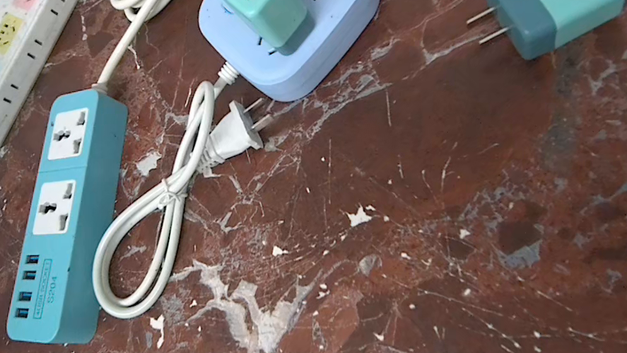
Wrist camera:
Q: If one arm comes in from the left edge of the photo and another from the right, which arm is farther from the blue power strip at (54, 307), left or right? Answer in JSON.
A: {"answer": "right"}
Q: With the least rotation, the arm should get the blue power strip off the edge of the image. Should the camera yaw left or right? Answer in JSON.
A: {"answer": "right"}
